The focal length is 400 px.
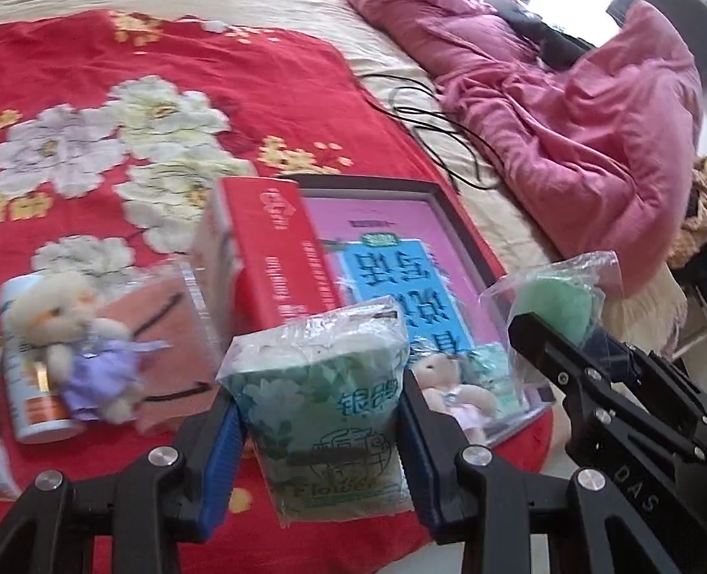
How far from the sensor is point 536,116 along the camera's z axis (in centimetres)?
65.3

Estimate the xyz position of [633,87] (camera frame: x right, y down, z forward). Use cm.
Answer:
(48.6, -33.2, 48.5)

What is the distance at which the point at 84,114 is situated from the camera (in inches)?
13.55

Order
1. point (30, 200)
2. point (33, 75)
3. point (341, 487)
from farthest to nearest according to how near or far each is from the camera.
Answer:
point (33, 75) → point (30, 200) → point (341, 487)

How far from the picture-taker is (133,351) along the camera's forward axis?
220 millimetres

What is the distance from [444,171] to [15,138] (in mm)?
594

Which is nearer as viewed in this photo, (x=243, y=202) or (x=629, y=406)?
(x=629, y=406)

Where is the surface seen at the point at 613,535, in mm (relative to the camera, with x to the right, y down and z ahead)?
(55, 51, 56)

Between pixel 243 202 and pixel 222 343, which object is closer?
pixel 222 343

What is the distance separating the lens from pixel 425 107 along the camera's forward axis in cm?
72.8

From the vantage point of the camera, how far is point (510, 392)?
1.154 feet

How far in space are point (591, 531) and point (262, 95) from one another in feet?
1.887

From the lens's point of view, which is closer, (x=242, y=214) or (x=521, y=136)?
(x=242, y=214)

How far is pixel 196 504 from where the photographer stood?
68mm

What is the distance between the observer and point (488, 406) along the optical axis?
32.7 centimetres

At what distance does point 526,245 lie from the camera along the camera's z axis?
581 mm

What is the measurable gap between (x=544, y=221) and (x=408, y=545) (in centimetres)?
53.0

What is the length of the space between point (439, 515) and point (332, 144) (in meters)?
0.490

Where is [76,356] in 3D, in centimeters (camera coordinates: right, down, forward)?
(-15.9, 4.2, 18.6)

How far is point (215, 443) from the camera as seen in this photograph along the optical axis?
0.275 feet

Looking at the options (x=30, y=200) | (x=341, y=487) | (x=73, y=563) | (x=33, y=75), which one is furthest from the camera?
(x=33, y=75)

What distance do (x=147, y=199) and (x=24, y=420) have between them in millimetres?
228

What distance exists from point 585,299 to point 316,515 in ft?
0.478
